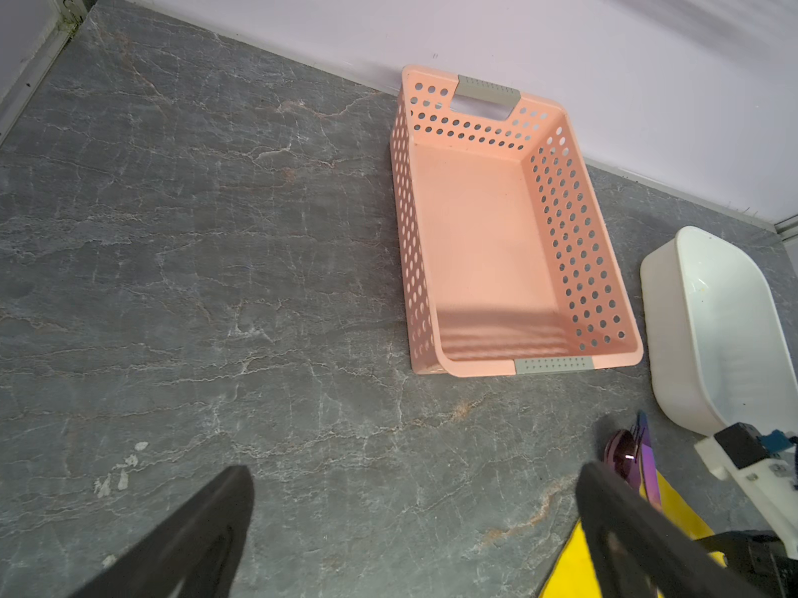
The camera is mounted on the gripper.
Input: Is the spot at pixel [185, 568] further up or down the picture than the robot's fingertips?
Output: Down
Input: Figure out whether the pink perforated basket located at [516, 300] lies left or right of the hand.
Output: Right
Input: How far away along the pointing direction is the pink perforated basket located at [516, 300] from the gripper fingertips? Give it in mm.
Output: 278 mm
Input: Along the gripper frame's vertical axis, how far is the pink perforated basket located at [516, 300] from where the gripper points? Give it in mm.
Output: Down by 90 mm
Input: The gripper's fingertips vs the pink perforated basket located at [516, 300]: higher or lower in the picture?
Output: Lower
